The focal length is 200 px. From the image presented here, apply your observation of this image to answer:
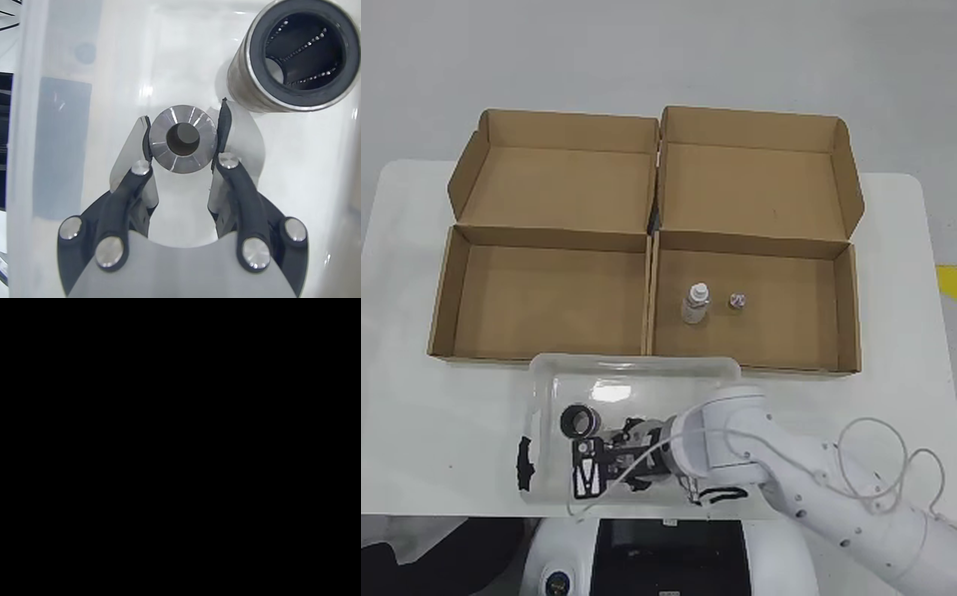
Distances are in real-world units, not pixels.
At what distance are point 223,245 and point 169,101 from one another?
11.4 cm

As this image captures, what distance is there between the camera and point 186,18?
13.9cm

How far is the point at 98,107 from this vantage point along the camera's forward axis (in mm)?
160

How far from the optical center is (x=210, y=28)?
0.138 meters

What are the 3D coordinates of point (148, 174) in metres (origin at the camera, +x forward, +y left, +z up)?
(0.089, 0.014, -0.011)

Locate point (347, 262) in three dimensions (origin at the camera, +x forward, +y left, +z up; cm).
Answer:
(14.2, -12.3, -8.6)

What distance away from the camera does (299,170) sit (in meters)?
0.150

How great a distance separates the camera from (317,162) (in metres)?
0.147

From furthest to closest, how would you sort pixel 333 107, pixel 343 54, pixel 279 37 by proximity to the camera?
pixel 333 107
pixel 279 37
pixel 343 54

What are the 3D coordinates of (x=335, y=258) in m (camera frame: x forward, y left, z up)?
(0.153, -0.122, -0.088)

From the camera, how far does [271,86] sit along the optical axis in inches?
3.04

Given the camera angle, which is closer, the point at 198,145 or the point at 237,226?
the point at 237,226

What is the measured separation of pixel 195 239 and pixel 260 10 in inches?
7.51

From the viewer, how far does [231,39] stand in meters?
0.138

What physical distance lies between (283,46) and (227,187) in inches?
3.60

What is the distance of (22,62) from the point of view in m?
0.061

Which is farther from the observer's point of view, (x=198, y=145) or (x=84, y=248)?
(x=198, y=145)

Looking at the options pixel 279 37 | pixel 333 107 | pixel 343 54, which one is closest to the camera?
pixel 343 54

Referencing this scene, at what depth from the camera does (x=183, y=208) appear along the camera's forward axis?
0.169m

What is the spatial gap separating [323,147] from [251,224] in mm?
119

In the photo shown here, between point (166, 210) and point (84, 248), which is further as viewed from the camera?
point (166, 210)

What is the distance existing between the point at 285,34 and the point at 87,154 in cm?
16.7
